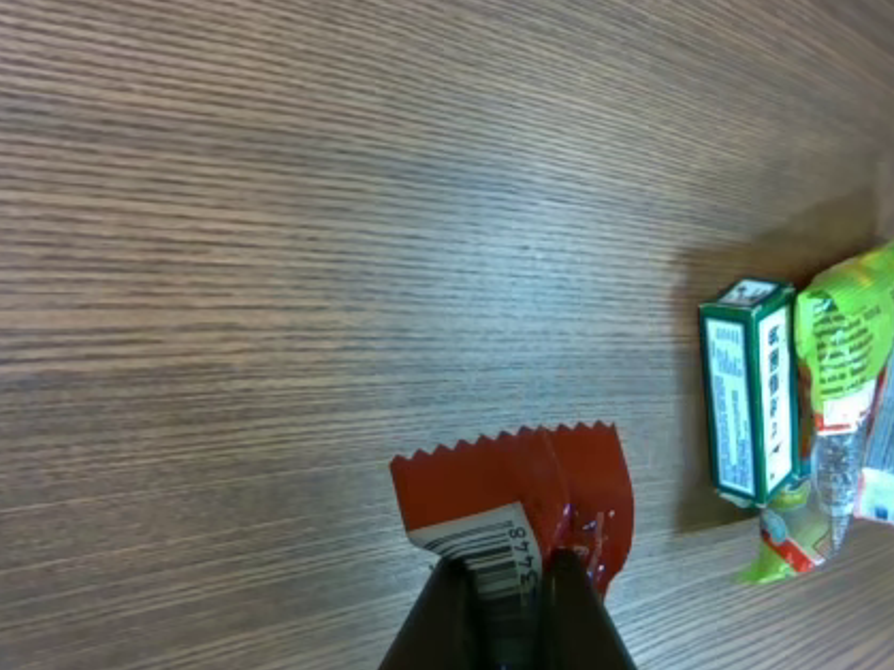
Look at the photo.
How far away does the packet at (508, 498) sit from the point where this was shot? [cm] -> 8.8 centimeters
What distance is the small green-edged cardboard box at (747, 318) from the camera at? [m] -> 0.273 meters
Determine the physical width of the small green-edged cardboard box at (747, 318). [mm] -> 35 millimeters
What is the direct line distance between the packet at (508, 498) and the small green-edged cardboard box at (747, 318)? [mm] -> 209 millimeters
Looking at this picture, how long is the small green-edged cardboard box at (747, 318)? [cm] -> 10.0 centimeters
